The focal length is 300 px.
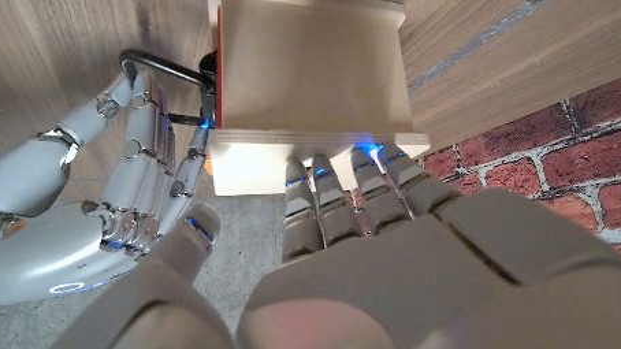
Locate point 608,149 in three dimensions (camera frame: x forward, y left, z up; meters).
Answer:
(0.404, -0.409, 0.031)

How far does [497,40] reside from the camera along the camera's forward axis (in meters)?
0.294

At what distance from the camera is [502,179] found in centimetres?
53.8

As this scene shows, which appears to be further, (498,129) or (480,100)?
(498,129)

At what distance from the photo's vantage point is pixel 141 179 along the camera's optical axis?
8.43 inches

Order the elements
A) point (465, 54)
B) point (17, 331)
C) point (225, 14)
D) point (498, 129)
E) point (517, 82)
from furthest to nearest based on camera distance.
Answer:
point (17, 331) → point (498, 129) → point (517, 82) → point (465, 54) → point (225, 14)

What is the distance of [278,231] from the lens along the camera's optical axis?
1.060 meters

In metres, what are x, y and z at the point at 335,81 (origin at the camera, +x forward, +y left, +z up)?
(0.194, -0.016, 0.055)

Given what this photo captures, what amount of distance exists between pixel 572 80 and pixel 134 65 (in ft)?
1.641

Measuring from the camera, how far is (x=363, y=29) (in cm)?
21.5

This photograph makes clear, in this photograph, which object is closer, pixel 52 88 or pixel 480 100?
pixel 52 88

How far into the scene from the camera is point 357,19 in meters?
0.217

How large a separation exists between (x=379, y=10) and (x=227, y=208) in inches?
35.27

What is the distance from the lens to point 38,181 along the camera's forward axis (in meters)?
0.214

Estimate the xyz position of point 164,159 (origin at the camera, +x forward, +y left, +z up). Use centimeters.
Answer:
(23.7, 11.1, 1.1)

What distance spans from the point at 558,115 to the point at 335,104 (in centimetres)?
46.0

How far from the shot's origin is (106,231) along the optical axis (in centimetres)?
20.4

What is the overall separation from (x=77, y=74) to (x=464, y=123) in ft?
1.742

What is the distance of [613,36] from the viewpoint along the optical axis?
30.0 centimetres

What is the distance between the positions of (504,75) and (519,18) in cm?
11.0

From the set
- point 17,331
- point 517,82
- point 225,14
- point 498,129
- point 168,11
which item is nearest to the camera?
point 225,14

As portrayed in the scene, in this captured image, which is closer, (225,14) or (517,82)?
(225,14)

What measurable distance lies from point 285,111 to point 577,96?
492 millimetres
